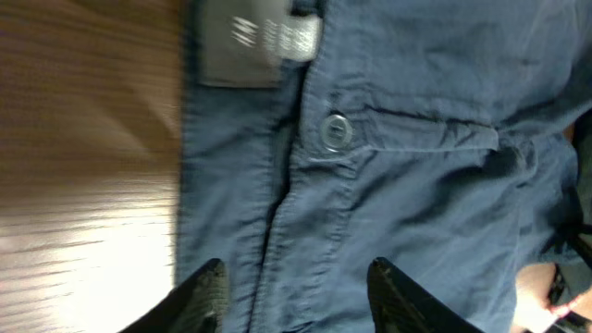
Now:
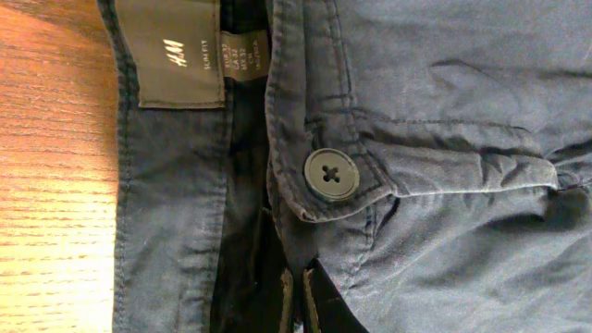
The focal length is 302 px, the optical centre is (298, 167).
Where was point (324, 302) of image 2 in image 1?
on the gripper
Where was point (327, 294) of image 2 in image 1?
on the gripper
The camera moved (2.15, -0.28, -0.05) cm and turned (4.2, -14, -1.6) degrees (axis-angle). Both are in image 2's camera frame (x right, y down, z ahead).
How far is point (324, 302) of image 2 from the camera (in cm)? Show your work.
In image 1: it moves with the camera, so can't triangulate
Depth by eye ≈ 6.4 cm
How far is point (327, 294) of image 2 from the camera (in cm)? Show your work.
In image 1: it moves with the camera, so can't triangulate
Depth by eye ≈ 6.8 cm
